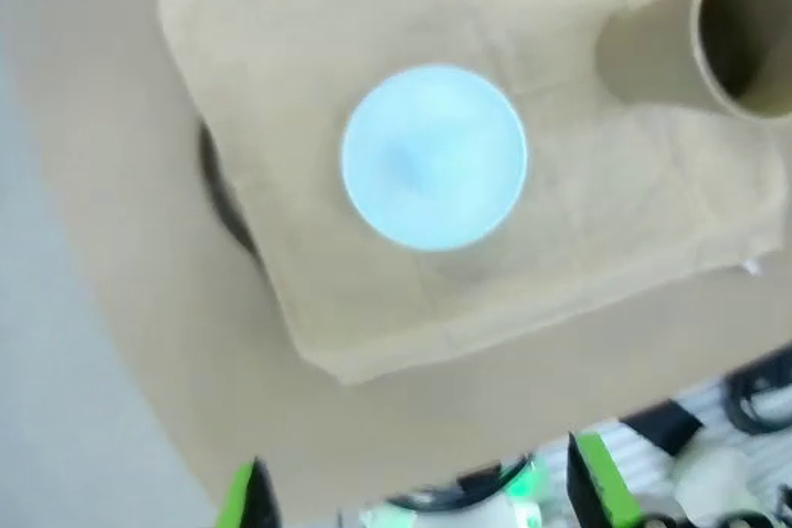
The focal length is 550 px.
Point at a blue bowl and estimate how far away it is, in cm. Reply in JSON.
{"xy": [434, 157], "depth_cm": 34.9}
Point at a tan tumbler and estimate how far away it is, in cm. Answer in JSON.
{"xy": [725, 37], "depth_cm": 30.0}
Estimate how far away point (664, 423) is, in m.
0.640
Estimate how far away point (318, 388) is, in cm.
43.2
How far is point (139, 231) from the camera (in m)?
0.378
